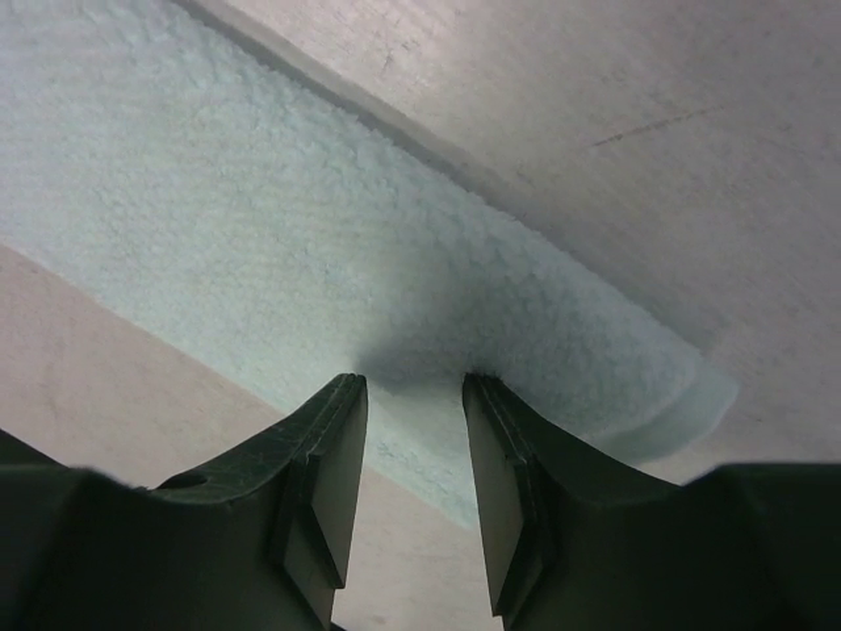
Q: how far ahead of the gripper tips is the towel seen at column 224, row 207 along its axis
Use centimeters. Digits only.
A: 2.7
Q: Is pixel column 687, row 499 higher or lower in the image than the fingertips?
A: lower
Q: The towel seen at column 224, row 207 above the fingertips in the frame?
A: yes
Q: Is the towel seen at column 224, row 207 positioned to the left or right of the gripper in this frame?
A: left
